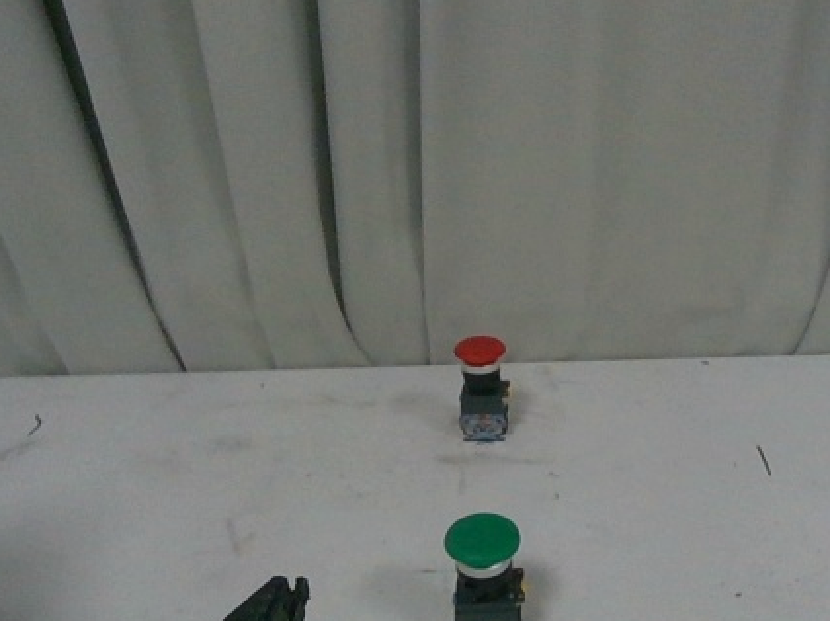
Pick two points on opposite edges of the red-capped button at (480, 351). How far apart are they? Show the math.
Physical span ≈ 3.6 cm
Edges: (456, 351), (504, 351)
Span in the image = 504 - 456 = 48 px
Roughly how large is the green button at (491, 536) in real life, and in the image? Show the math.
Physical span ≈ 3.6 cm
Edges: (448, 551), (517, 528)
Span in the image = sqrt((517 - 448)^2 + (551 - 528)^2) = 73 px
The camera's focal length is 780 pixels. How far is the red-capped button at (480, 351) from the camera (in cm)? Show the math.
Depth = focal length * physical span / span in the image = 780 * 3.6 / 48 = 58.5 cm
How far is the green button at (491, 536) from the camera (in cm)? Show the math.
Depth = focal length * physical span / span in the image = 780 * 3.6 / 73 = 38.5 cm
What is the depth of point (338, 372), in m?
0.701
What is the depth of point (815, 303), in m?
0.666
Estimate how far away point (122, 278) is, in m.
0.650
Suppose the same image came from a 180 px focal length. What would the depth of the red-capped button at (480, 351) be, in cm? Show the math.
Depth = focal length * physical span / span in the image = 180 * 3.6 / 48 = 13.5 cm
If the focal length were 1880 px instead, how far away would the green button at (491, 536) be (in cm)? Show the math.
Depth = focal length * physical span / span in the image = 1880 * 3.6 / 73 = 92.7 cm
